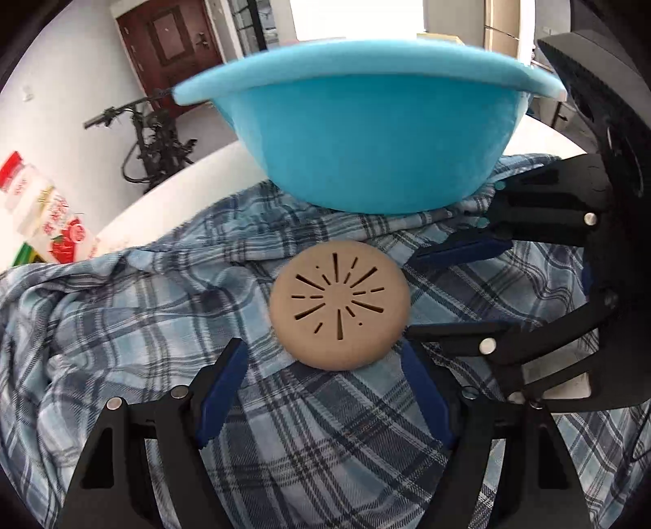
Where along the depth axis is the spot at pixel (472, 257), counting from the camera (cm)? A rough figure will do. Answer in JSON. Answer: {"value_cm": 12}
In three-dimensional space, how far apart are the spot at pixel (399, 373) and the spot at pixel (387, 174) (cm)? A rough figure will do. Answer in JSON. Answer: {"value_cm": 11}
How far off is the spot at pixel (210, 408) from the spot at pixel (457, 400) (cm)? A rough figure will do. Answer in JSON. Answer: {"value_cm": 8}
